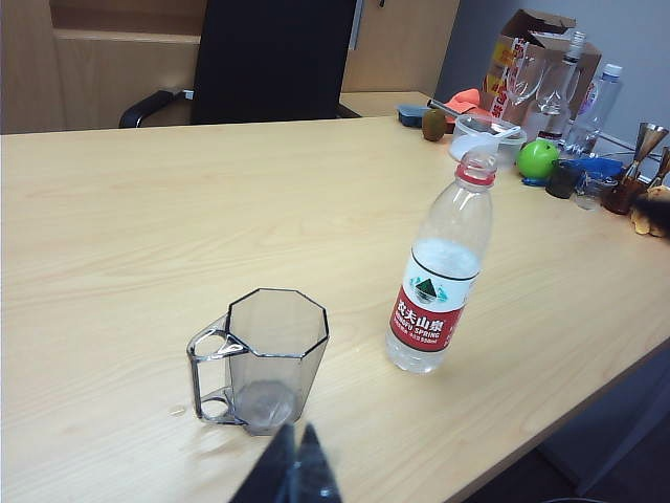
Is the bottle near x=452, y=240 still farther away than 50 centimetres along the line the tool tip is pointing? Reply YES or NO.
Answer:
NO
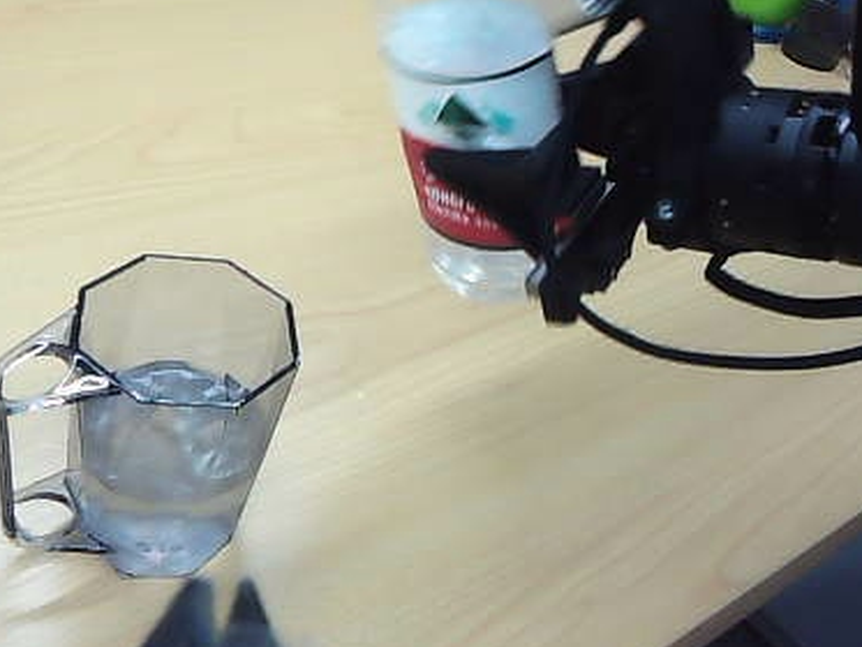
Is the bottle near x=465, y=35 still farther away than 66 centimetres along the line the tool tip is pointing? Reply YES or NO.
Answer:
NO
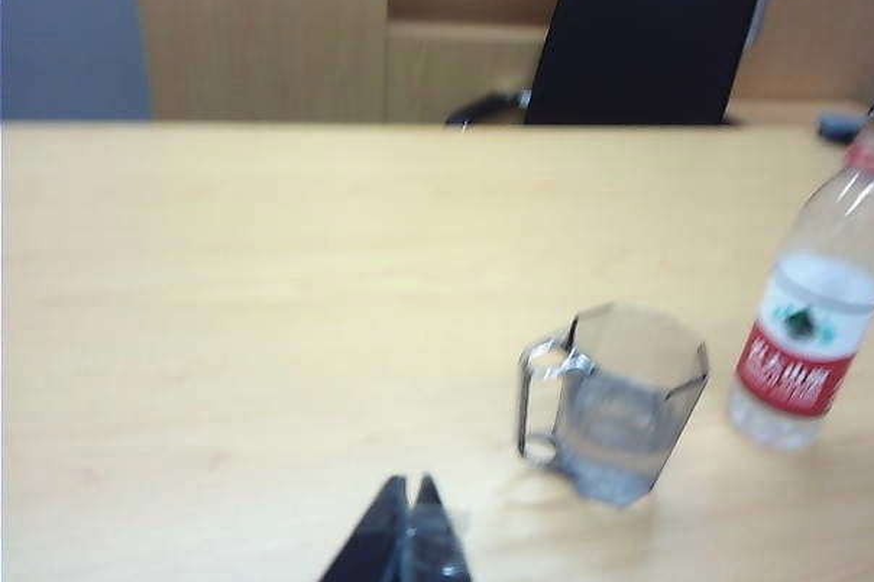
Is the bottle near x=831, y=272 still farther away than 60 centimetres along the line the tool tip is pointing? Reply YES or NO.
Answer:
NO
